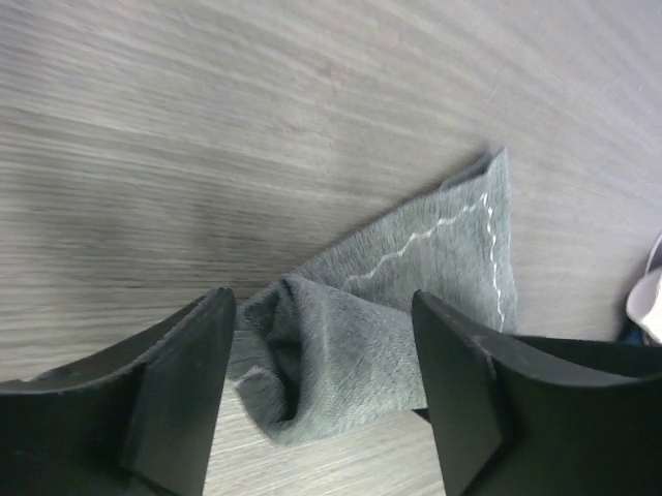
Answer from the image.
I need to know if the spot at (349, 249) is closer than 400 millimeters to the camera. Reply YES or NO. YES
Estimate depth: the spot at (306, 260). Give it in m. 0.182 meters
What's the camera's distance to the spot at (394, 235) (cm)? 20.8 centimeters
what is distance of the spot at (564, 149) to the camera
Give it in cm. 30.0 centimeters
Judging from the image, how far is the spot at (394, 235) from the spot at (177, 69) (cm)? 12.3 centimeters
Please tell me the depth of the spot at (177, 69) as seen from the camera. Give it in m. 0.133 meters
